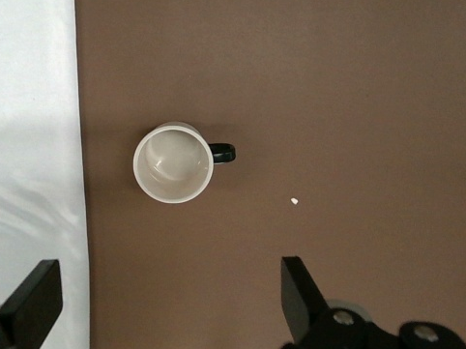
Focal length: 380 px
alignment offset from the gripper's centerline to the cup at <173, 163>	0.7 in left / 1.4 in down
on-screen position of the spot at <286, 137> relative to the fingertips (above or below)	above
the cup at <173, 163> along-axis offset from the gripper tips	14.4 in
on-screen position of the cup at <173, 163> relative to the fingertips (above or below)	above
